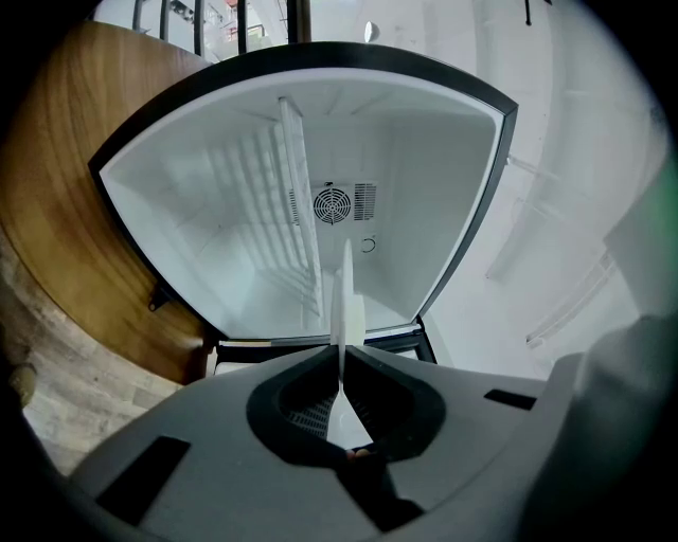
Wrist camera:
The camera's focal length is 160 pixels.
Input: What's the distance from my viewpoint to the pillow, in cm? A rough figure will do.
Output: no pillow in this image
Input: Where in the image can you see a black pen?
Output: not in view
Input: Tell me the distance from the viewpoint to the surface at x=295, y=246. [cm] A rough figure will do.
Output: approximately 41 cm
